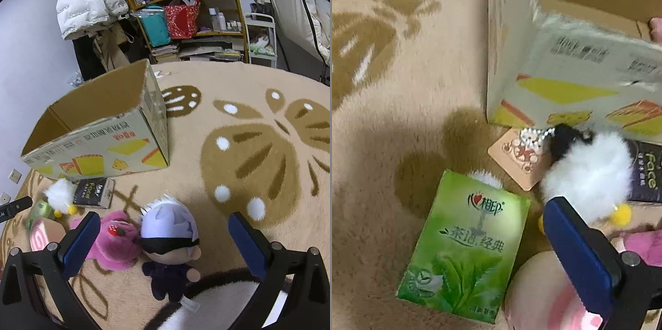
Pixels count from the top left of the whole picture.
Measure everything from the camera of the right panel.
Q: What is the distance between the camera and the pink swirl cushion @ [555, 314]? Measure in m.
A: 0.115 metres.
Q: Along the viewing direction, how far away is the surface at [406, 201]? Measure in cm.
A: 16.6 centimetres.
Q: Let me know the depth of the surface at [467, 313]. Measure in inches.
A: 5.1 inches.
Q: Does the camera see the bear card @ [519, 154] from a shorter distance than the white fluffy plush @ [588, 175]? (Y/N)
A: N.
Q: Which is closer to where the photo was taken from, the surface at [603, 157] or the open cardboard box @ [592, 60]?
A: The open cardboard box @ [592, 60].
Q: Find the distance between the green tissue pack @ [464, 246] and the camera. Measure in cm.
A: 13.9 centimetres.
